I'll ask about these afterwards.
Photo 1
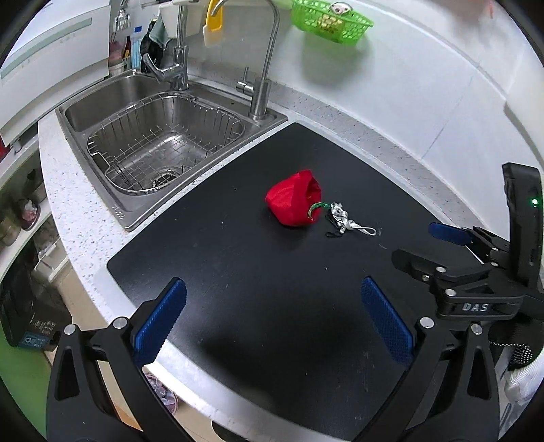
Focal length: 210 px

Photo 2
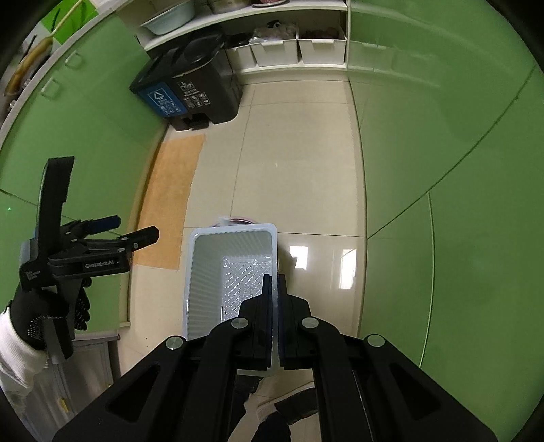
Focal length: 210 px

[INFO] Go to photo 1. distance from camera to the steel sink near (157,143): 501 mm
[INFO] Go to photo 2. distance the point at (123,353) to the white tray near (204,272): 1085 mm
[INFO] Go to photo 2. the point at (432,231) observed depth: 209 mm
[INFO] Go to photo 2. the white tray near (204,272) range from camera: 129 mm
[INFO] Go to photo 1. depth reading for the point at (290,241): 258 mm
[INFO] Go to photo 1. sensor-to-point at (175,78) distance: 425 mm
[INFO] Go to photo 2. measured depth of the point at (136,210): 799 mm
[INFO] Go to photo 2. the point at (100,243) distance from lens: 139 mm
